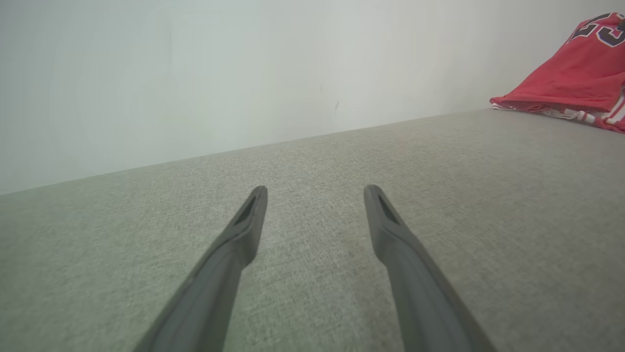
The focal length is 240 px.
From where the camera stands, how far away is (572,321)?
88 millimetres

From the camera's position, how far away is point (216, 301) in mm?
63

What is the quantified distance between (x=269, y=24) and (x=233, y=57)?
0.263 feet

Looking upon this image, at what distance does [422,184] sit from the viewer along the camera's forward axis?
6.72 inches

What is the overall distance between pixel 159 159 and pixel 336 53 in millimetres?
375

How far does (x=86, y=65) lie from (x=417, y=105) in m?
0.628

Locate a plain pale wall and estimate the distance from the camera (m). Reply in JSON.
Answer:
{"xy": [195, 74], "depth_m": 0.375}

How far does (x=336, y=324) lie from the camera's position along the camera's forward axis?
0.302 feet

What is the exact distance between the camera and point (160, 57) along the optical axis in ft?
1.142

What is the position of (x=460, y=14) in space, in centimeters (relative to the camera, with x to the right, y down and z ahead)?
(32.2, -37.6, 50.6)

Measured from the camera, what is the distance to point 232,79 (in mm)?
399

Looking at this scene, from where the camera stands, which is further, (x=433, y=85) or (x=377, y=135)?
(x=433, y=85)

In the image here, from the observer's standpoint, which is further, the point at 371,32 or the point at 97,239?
the point at 371,32

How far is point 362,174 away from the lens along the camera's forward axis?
18.7 cm

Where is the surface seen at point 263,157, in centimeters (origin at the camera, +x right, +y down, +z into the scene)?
(-4.7, -2.8, 22.7)

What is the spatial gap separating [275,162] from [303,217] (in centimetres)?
8.7

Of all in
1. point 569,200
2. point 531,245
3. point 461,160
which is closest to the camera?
point 531,245

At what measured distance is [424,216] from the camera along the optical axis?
139 mm
